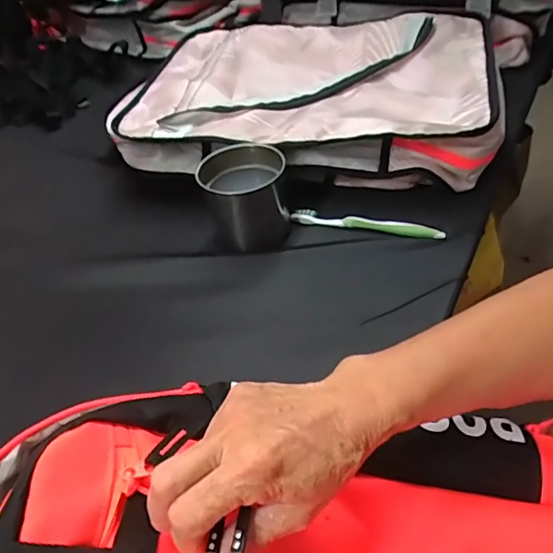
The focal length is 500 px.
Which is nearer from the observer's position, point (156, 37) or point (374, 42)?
point (374, 42)

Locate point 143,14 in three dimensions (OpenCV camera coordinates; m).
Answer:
(-0.288, -0.565, 1.078)

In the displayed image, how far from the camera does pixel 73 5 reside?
1.125 meters

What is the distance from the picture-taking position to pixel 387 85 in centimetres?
72.7

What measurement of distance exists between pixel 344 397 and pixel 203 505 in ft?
0.320

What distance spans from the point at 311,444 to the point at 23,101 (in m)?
0.942

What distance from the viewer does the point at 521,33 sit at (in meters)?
0.920

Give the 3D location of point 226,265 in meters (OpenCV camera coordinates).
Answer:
(-0.057, -0.013, 0.580)

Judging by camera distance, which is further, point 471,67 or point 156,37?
point 156,37

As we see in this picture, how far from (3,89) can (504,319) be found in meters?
0.986

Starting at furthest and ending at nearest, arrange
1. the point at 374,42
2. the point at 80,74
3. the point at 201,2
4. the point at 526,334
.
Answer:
the point at 201,2 > the point at 80,74 > the point at 374,42 > the point at 526,334

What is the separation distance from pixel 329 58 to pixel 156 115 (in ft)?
0.985

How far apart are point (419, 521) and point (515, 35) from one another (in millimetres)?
901

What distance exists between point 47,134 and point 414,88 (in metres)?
0.637

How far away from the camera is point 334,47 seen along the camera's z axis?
0.813m

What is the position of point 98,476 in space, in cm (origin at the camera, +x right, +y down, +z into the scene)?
(-9.7, 10.9, 27.9)

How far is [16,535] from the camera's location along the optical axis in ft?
0.862

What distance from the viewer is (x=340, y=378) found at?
31.0 centimetres

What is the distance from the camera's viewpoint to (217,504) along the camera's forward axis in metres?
0.249

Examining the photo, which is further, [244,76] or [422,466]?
[244,76]

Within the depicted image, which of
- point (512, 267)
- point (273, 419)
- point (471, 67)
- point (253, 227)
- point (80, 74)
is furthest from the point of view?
point (512, 267)

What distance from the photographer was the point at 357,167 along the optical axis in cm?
62.1

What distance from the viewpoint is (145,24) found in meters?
1.092
